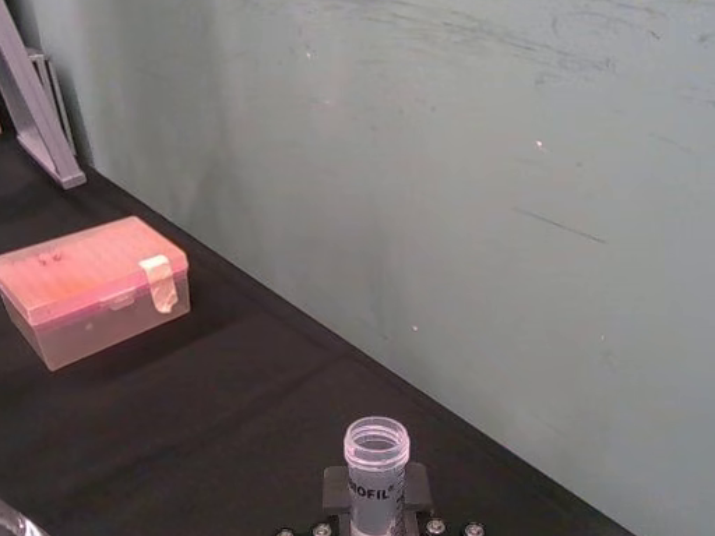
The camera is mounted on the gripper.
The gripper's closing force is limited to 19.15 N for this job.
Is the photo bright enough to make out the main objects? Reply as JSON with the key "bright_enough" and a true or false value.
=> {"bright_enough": true}
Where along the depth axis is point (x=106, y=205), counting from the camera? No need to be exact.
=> 570 mm.
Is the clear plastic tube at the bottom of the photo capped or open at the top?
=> The tube is open at the top, with no cap on it.
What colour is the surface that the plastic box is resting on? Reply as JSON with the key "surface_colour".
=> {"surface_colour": "black"}
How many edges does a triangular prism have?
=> A triangular prism has nine edges.
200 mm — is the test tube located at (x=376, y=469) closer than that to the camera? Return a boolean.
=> True
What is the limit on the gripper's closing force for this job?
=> The gripper's closing force is limited to 19.15 N.
